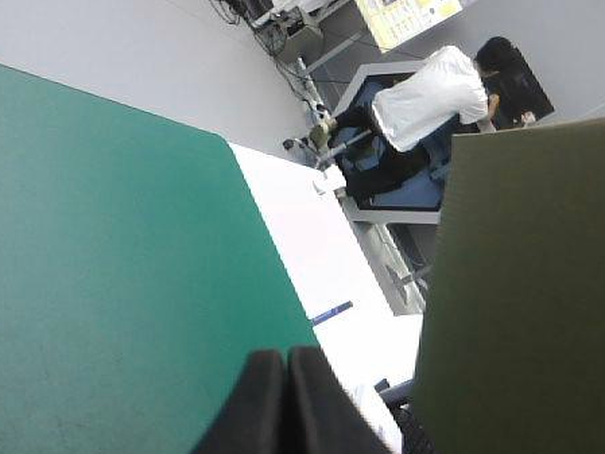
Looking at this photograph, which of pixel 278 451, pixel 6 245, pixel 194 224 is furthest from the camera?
pixel 194 224

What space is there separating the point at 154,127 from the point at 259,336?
10.60 inches

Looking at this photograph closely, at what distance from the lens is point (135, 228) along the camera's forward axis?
644mm

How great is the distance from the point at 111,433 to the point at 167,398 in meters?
0.08

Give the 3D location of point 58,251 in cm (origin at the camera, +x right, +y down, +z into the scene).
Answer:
(-19.9, 2.0, 53.8)

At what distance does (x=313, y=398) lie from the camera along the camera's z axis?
9.6 cm

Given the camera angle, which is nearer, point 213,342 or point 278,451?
point 278,451

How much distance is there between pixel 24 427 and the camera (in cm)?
44.0

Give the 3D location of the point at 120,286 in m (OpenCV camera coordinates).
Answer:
(-0.161, 0.053, 0.586)

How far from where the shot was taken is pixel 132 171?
0.68 metres

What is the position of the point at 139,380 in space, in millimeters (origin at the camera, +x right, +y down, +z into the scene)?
(-137, 129, 556)

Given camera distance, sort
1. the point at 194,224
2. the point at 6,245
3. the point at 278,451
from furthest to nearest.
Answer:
1. the point at 194,224
2. the point at 6,245
3. the point at 278,451

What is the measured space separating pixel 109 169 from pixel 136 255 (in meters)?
0.09

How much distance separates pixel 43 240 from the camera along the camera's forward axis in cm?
52.9

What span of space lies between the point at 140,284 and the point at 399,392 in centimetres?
48.1

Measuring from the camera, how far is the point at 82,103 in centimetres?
66.0

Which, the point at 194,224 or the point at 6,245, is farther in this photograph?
the point at 194,224

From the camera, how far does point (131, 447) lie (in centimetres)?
51.6

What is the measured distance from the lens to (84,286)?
1.793 ft

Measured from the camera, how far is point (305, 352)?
11.4 centimetres

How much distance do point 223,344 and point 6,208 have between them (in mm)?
268
